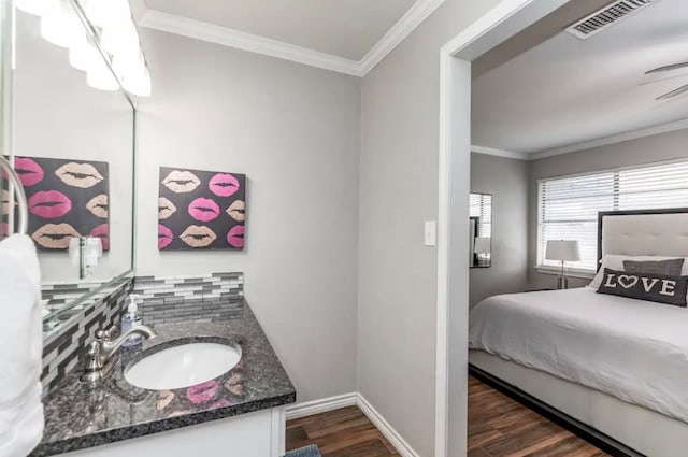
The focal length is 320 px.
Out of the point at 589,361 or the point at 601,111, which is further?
the point at 601,111

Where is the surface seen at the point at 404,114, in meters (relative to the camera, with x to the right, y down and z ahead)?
(0.36, -0.67, 1.91)

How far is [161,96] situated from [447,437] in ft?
7.74

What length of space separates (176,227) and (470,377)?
2.77m

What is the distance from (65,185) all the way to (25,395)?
2.55ft

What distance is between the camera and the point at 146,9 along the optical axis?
1.79 m

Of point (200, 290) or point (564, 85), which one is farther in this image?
point (564, 85)

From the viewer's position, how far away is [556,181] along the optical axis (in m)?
4.75

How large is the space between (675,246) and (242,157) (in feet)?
14.5

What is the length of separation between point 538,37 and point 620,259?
118 inches

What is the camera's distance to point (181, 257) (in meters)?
1.91

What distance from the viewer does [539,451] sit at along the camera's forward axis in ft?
6.49

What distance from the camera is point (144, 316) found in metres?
1.75

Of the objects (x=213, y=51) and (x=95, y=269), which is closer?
(x=95, y=269)

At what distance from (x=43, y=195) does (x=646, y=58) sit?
11.5ft

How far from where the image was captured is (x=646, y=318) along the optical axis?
2344 mm

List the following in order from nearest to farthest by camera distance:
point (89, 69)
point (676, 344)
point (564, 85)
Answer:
point (89, 69) < point (676, 344) < point (564, 85)

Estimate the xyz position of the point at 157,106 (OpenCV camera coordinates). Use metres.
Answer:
(-1.07, -0.70, 1.85)

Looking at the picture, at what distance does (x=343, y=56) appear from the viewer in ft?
7.40

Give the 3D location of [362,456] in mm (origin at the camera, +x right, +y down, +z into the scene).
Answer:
(107, 1300, 1839)

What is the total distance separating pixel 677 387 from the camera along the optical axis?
1726 millimetres

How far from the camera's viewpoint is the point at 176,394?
34.8 inches

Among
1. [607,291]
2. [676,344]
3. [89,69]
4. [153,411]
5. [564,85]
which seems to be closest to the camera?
[153,411]
